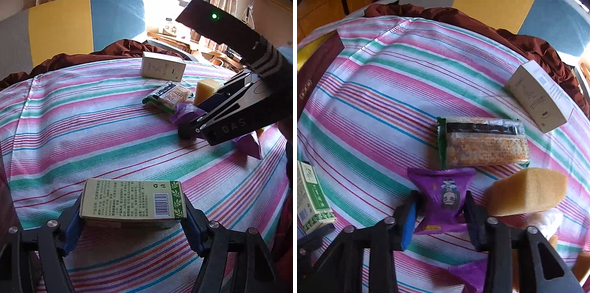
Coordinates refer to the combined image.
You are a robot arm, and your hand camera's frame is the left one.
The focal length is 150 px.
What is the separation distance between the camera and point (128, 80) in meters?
0.290

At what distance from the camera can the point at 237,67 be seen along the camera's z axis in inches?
52.62

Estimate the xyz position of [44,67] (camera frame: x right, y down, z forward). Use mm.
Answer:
(-285, -236, 301)

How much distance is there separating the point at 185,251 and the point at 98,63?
44.2 cm

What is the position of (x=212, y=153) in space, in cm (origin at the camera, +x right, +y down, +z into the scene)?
(9.1, 0.8, 18.4)

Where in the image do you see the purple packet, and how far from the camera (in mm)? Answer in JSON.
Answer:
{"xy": [183, 110], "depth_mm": 194}

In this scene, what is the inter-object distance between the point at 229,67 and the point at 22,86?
6.693 ft

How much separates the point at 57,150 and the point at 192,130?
0.167 metres

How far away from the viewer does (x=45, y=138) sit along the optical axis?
0.160 metres

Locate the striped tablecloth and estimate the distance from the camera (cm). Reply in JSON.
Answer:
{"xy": [76, 137], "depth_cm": 16.5}

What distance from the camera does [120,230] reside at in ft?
0.353

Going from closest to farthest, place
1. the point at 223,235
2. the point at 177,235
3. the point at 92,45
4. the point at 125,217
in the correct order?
the point at 223,235 → the point at 125,217 → the point at 177,235 → the point at 92,45

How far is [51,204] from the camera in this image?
110 mm

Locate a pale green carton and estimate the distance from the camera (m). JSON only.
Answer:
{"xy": [134, 198], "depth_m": 0.090}

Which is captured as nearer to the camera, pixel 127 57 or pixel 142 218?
pixel 142 218

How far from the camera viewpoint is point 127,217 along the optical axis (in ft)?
0.264

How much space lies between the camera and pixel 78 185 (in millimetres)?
127

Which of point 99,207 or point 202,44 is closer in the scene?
point 99,207

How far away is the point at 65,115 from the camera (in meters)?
0.188

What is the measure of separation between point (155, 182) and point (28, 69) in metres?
0.971
